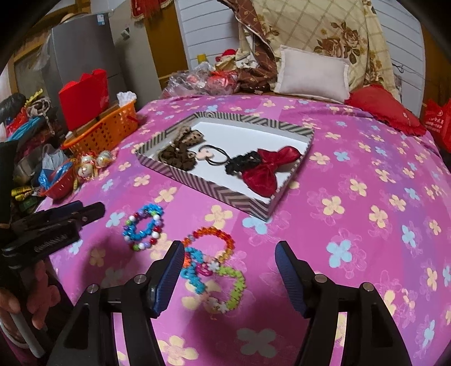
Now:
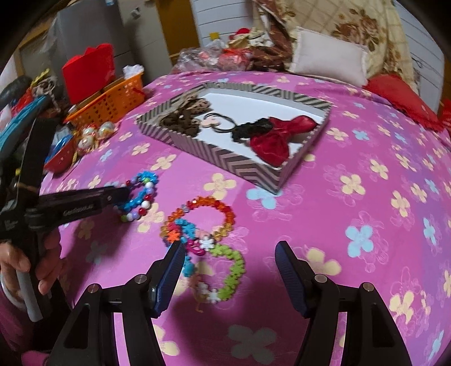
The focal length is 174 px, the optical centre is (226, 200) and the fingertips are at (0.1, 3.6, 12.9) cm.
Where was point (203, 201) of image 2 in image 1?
[206, 231]
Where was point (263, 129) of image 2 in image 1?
[254, 164]
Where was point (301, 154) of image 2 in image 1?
[287, 183]
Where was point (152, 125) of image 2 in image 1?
[152, 159]
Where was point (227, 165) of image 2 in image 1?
[224, 198]
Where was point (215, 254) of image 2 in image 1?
[220, 274]
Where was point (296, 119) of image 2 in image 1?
[282, 150]
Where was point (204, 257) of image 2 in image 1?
[212, 277]
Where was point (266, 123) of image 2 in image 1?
[255, 157]
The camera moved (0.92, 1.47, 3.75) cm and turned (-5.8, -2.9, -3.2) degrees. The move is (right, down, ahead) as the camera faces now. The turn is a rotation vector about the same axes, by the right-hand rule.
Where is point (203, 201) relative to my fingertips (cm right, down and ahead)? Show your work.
Match in image 1: (206, 231)
Lens distortion: small
Corrected for the turn = (206, 231) rotated by (5.8, 2.9, 3.2) degrees = (214, 212)
Shift in x = 214 - 203 = 11 px
Pixels from centre = 214 - 226 = -12 px
Depth = (focal length · move right - pixels from centre · move ahead) / shift = (174 · 0.92 - (-12) · 3.75) / 11 = (160.08 - (-45)) / 11 = 205.08 / 11 = 18.6 cm
Right of the camera = (x - centre x) · depth / focal length = (203 - 226) · 18.6 / 174 = -2.5 cm
Down from the camera = (y - centre y) · depth / focal length = (201 - 200) · 18.6 / 174 = 0.1 cm
Offset = (right, down, depth) - fingertips = (-2.5, 0.1, 18.6) - (0.1, 3.6, 12.9) = (-2.6, -3.5, 5.7) cm
Would the fingertips close on that exact spot? no
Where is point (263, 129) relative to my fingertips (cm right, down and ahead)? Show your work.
Match in image 1: (254, 164)
Lens distortion: too large to triangulate
Depth by eye ≈ 21.5 cm
Right of the camera ≈ 4.9 cm
Down from the camera ≈ -9.4 cm
Offset = (right, down, depth) - fingertips = (4.9, -9.4, 21.5) - (0.1, 3.6, 12.9) = (4.8, -13.0, 8.6) cm
Would the fingertips close on that exact spot? no
